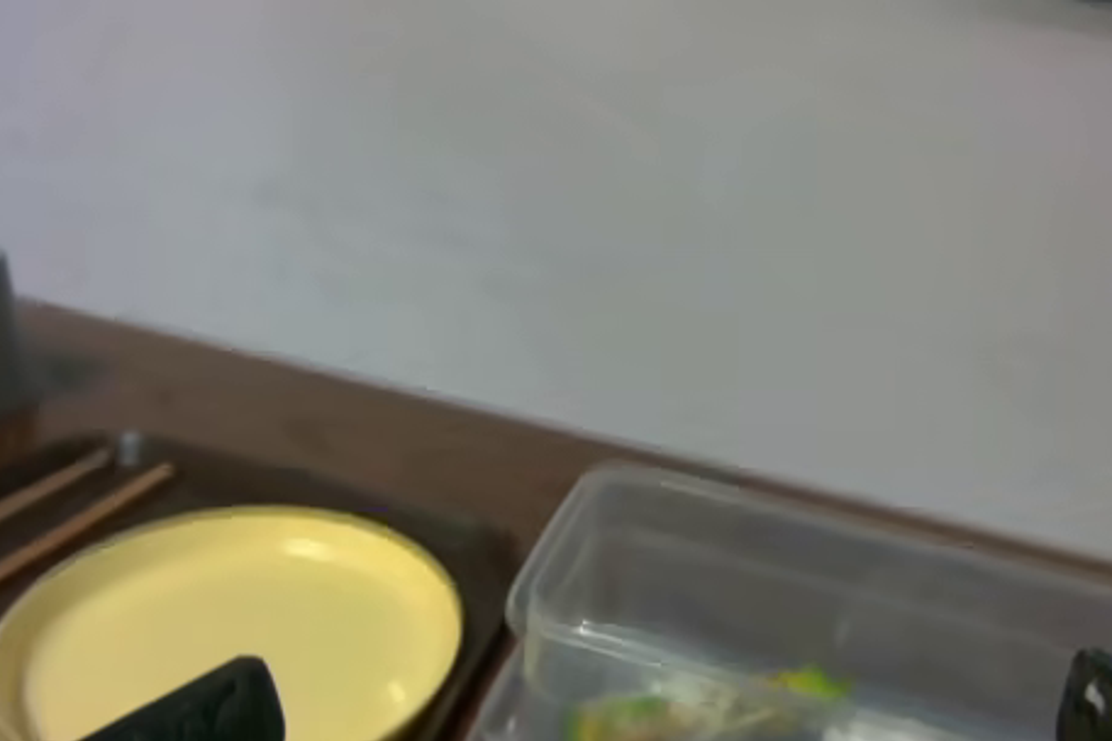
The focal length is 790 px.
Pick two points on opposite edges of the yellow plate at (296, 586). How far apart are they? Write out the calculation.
True size ≈ 18.2 cm
Edge pixels: (8, 613), (445, 675)
Apparent size = √((445 − 8)² + (675 − 613)²) = 441 px
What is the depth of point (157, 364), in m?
0.62
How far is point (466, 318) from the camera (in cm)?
63.1
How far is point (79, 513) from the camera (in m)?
0.43
